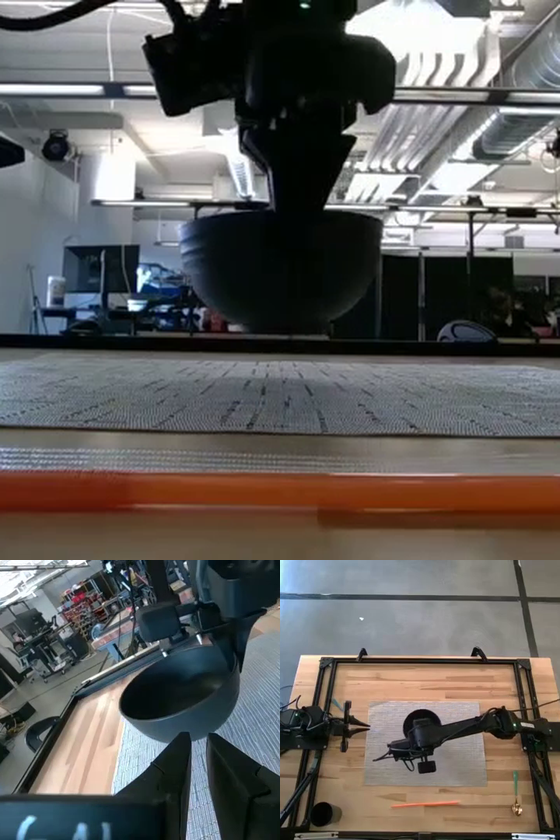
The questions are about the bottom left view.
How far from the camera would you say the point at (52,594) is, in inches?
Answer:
184.8 inches
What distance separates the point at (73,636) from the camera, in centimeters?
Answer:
475.0 centimeters
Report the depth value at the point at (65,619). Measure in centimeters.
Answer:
476.3 centimeters
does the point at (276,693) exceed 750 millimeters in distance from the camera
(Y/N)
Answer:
N
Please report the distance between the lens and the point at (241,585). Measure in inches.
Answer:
7.3 inches
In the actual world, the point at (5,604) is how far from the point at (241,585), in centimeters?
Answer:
519.3 centimeters
